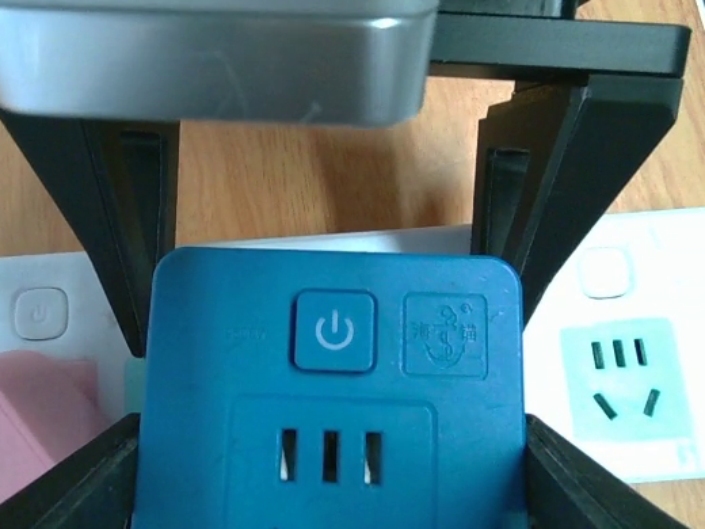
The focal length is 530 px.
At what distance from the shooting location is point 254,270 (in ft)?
0.272

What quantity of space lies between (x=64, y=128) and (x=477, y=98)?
149mm

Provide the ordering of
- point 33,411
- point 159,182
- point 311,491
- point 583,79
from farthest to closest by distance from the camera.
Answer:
point 159,182
point 33,411
point 583,79
point 311,491

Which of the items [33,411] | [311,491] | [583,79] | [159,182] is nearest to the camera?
[311,491]

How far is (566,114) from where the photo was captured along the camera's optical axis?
103 mm

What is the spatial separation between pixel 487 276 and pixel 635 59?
0.170ft

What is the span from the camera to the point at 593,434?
152mm

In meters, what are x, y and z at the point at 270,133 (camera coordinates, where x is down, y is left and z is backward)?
(-0.049, 0.031, -0.195)

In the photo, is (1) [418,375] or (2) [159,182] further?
(2) [159,182]

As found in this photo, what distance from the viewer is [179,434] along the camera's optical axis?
79 millimetres

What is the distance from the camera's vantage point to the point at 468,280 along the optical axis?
8.4 cm

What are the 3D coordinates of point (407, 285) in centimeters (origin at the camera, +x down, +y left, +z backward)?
(0.3, -0.8, -8.3)

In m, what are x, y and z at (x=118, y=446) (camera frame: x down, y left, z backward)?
(0.028, 0.036, -0.080)

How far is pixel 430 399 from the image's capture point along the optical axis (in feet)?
0.265

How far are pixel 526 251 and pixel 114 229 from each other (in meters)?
0.092

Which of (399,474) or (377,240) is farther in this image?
(377,240)

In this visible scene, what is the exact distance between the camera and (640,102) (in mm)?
100

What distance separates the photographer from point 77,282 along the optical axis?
0.504 feet

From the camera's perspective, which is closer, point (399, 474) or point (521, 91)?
point (399, 474)

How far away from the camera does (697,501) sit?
180 mm

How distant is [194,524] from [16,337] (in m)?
0.105

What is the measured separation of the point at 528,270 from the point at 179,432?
8.2 cm
